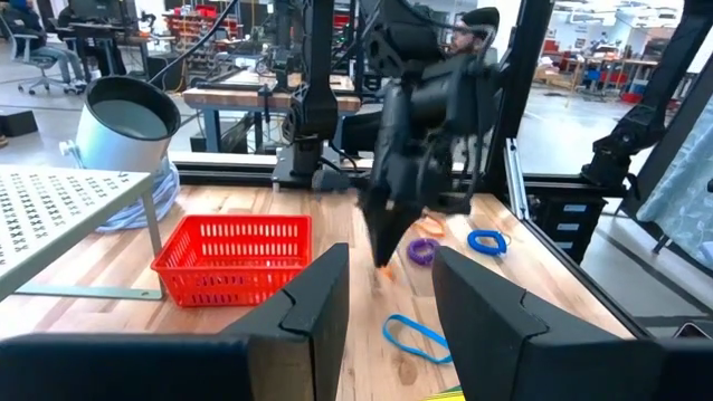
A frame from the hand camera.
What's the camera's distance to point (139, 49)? 3.62 metres.
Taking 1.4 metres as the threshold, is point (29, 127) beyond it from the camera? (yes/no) Yes.
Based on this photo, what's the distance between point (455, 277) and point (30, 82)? 5.12 metres.
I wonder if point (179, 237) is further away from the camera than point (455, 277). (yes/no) Yes.
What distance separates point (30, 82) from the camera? 3.73 metres.
